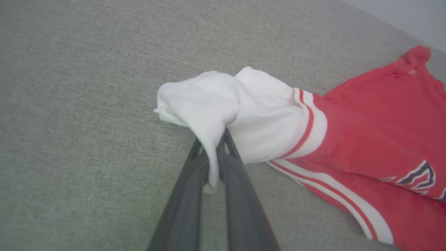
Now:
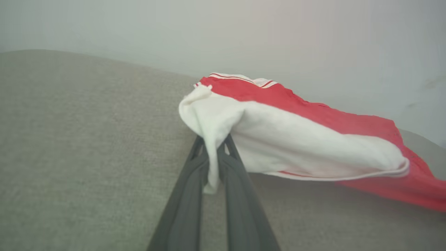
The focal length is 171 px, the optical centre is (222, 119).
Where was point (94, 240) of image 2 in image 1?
[157, 31]
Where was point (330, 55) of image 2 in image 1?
out of view
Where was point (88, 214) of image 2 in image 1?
[150, 19]
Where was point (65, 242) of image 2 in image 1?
[137, 29]
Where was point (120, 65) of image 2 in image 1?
out of view
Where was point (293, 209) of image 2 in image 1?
[305, 52]
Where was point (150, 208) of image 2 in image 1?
[193, 24]
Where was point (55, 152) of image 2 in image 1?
out of view
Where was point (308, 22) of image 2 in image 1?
out of view
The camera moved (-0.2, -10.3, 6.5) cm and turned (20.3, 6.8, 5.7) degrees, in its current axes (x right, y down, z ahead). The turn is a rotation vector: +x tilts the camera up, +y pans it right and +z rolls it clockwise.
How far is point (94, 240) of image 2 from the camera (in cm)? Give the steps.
Match in image 1: (157, 31)
Lens distortion: too large to triangulate
Estimated depth ≈ 11.6 cm
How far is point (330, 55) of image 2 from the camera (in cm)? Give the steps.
Match in image 1: out of view, so can't triangulate
Estimated depth ≈ 47.6 cm
